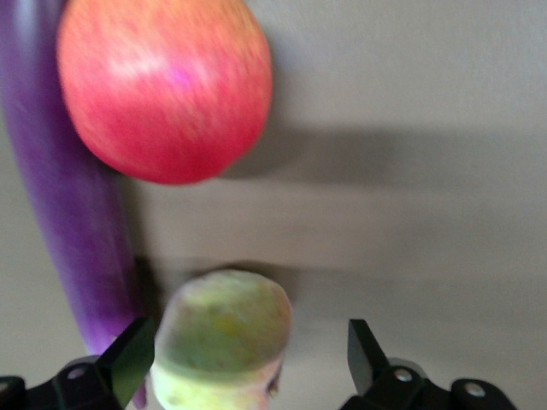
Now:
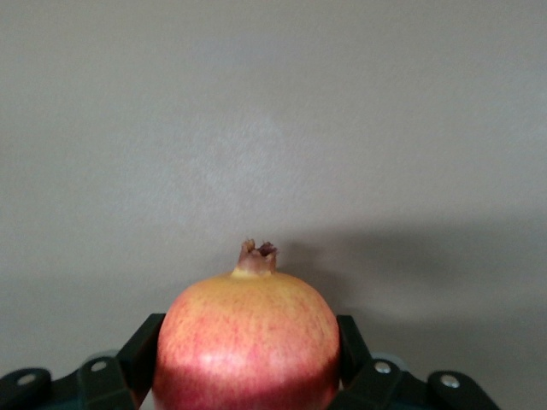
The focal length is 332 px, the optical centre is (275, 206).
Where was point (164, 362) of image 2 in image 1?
moved
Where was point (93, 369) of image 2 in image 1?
on the gripper
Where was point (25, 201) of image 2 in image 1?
out of view
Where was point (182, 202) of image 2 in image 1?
out of view
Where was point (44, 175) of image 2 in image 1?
out of view
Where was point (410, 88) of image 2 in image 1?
out of view
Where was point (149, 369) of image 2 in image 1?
on the gripper
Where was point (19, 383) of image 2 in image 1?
on the gripper
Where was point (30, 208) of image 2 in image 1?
out of view
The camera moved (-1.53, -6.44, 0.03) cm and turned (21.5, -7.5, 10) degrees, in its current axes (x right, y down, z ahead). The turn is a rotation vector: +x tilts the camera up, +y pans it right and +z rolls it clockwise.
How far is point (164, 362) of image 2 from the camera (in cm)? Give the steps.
Same point in image 1: it moved, so can't triangulate
Depth by eye ~ 11.5 cm
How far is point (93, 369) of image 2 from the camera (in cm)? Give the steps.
Same point in image 1: it moves with the camera, so can't triangulate
Depth by eye ~ 10.7 cm
